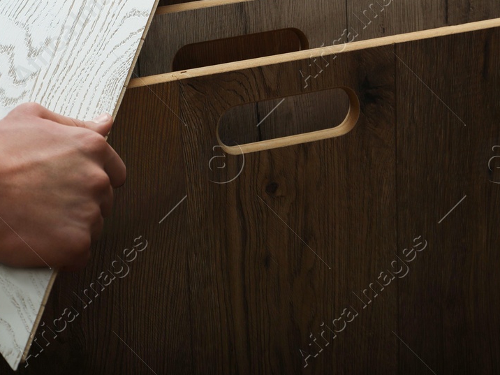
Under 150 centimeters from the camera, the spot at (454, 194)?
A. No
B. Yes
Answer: B. Yes
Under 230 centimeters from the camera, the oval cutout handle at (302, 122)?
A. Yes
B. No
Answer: A. Yes
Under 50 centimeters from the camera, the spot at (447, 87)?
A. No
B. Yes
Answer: A. No
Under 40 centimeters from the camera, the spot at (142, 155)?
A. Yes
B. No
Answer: B. No
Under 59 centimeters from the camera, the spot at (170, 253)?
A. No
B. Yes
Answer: A. No
